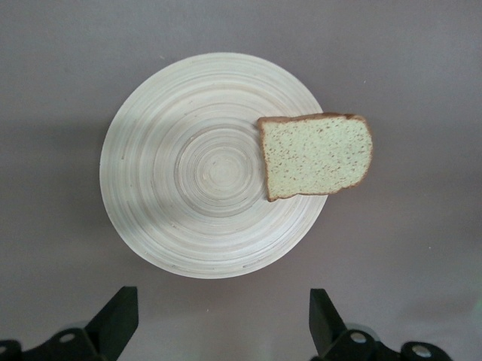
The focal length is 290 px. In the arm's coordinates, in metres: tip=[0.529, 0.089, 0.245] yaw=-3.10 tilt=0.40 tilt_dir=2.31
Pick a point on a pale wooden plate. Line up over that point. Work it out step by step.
Pale wooden plate: at (189, 173)
Going straight down, the gripper lands at: (185, 164)
Error right in the image: about 0.003 m
Error up in the image: about -0.013 m
Image right, in the arm's axes = (cos(yaw), sin(yaw)) = (cos(-3.10), sin(-3.10)) = (-0.999, -0.042)
Image up, in the arm's axes = (-sin(yaw), cos(yaw)) = (0.042, -0.999)
Move = error right * image right + error up * image up = 0.003 * (-0.999, -0.042) + (-0.013) * (0.042, -0.999) = (-0.004, 0.013) m
Target = tip + move = (0.529, 0.089) + (-0.004, 0.013) = (0.525, 0.102) m
Length of the move = sqrt((-0.004)^2 + 0.013^2) = 0.014 m
Lined up before the move (within 0.02 m)? 0.014 < 0.02, so yes
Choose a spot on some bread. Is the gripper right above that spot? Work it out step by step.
Bread: at (316, 153)
Going straight down, the gripper lands at: (185, 164)
Error right in the image: about 0.166 m
Error up in the image: about 0.009 m
Image right, in the arm's axes = (cos(yaw), sin(yaw)) = (cos(-3.10), sin(-3.10)) = (-0.999, -0.042)
Image up, in the arm's axes = (-sin(yaw), cos(yaw)) = (0.042, -0.999)
Move = error right * image right + error up * image up = 0.166 * (-0.999, -0.042) + 0.009 * (0.042, -0.999) = (-0.165, -0.016) m
Target = tip + move = (0.529, 0.089) + (-0.165, -0.016) = (0.364, 0.073) m
Length of the move = sqrt((-0.165)^2 + (-0.016)^2) = 0.166 m
Lined up (within 0.02 m)? 0.166 >= 0.02, so no
